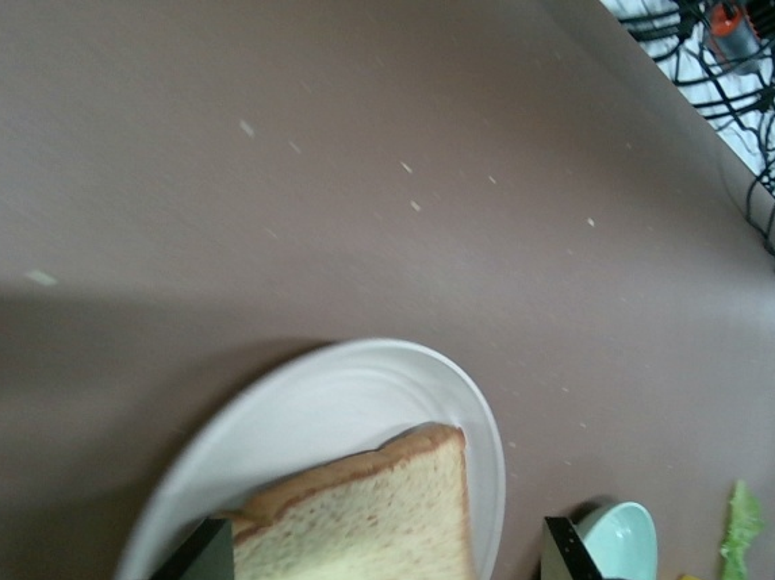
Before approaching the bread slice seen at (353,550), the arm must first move 2.0 cm left and 4.2 cm down.
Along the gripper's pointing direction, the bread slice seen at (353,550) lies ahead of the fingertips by 6.5 cm.
